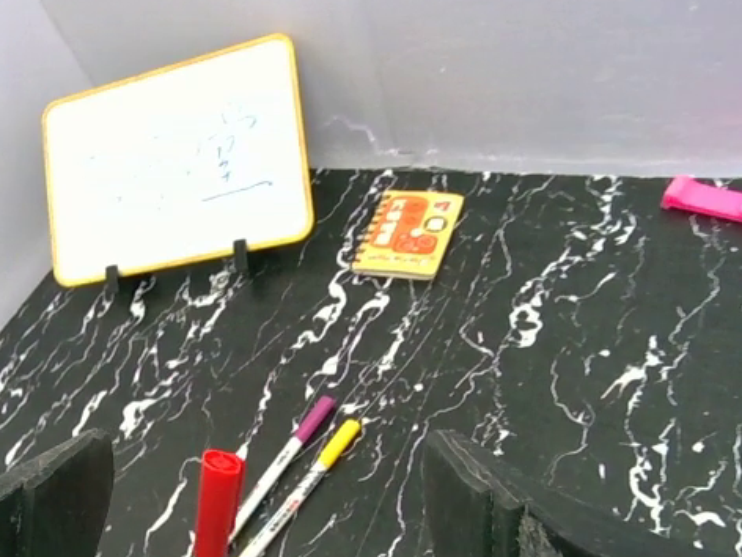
gripper has to go left to reach the purple cap seen at (324, 405)? Write 1 for yes and 0 for no. 0
How far ahead of the fingertips, along the gripper's axis, is the purple cap seen at (324, 405)? 20.8 centimeters
What distance lies between the yellow cap seen at (349, 430) and the tips of the gripper? 32.1 centimeters
